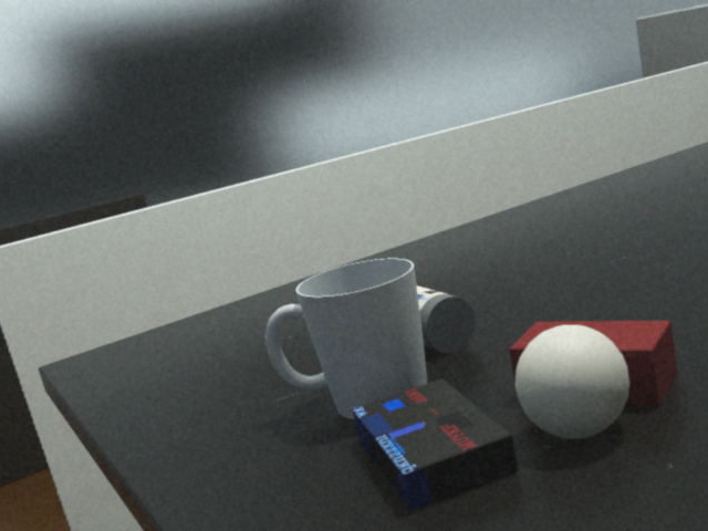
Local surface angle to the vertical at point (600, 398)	0 deg
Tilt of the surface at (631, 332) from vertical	90 deg
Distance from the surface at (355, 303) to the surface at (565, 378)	15.7 cm
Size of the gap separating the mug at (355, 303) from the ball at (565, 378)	9.5 cm
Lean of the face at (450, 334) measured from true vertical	0 deg
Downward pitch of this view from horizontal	13 deg
